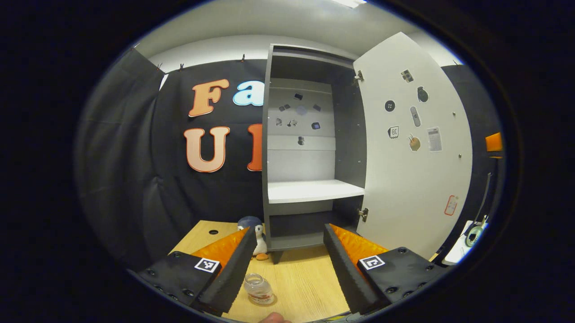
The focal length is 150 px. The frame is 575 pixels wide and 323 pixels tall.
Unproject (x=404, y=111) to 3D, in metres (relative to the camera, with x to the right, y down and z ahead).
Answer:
(0.299, -0.156, 0.264)

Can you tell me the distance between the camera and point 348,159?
23.50 inches

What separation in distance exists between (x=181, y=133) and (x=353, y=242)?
1034 millimetres

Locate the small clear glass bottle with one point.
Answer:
(258, 289)

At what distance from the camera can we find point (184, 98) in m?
0.703

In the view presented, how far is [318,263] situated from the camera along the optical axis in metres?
0.449

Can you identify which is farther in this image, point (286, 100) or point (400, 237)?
point (286, 100)

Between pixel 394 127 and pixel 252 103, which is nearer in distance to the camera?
pixel 394 127

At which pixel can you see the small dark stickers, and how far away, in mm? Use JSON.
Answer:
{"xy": [294, 123], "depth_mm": 692}

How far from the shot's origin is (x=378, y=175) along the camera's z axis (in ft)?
1.287

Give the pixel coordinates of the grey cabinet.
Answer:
(270, 148)

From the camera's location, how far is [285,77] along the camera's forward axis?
2.123ft

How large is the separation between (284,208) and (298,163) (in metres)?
0.261

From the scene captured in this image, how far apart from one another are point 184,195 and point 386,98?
1198mm

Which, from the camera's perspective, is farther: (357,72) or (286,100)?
(286,100)

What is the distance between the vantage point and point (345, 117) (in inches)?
23.70

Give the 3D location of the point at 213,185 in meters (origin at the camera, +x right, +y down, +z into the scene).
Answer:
(-0.467, 0.149, 0.790)

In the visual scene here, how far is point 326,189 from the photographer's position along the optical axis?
0.505m

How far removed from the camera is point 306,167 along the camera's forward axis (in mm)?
708

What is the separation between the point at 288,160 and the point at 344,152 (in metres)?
0.269
